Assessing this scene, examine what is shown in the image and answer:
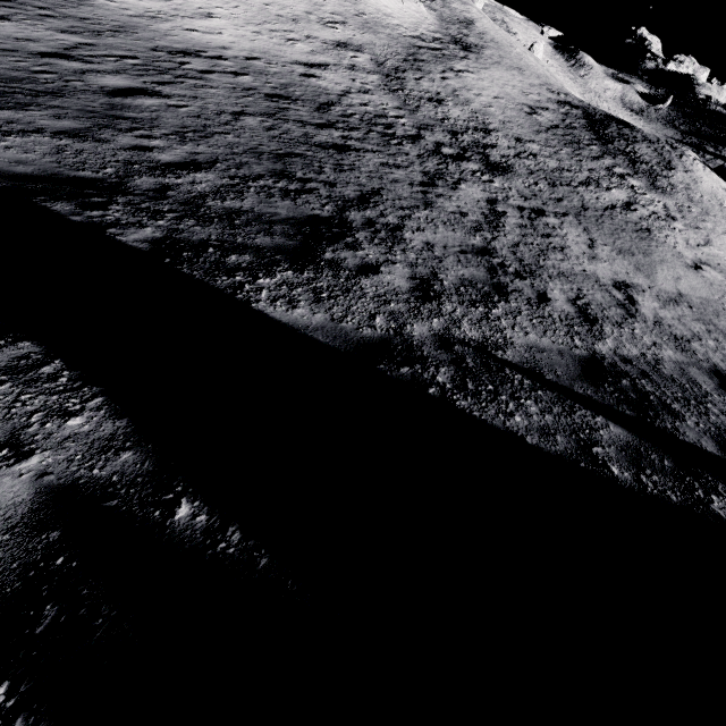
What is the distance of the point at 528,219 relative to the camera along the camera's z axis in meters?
12.5

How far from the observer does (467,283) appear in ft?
23.7

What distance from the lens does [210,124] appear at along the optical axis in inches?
404

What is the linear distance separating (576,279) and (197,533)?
1053cm

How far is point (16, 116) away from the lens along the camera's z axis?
23.6ft

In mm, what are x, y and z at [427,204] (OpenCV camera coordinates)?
(1801, -4448, 10203)

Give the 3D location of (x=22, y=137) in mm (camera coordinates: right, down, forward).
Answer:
(-6218, -4107, 6621)

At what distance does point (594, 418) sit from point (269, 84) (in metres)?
17.1

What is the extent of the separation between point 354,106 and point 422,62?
14.2 metres

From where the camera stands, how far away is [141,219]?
5527 mm

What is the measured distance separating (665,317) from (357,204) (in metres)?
8.65

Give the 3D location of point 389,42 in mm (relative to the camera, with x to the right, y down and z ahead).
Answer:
(1922, -23105, 26172)

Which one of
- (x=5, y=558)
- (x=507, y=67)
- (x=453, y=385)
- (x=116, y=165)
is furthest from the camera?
(x=507, y=67)

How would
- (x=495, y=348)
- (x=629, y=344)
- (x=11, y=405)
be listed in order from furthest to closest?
(x=629, y=344) > (x=495, y=348) > (x=11, y=405)

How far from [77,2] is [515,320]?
2185 centimetres

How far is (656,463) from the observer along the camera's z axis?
165 inches

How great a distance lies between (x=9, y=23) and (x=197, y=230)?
14.0 m

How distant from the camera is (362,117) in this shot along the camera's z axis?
15508 millimetres

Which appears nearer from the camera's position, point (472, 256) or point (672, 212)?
point (472, 256)

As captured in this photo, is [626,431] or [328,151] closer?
[626,431]

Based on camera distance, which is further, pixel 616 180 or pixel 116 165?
pixel 616 180

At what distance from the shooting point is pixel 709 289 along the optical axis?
1338cm

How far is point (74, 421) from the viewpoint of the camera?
2545mm
